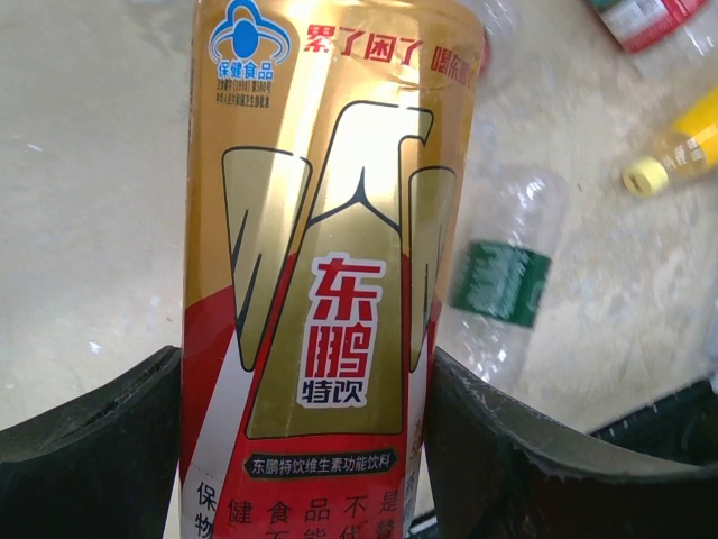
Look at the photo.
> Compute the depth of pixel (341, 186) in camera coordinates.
Approx. 9 centimeters.
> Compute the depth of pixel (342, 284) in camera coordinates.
Approx. 9 centimeters.
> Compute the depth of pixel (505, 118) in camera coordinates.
Approx. 42 centimeters.
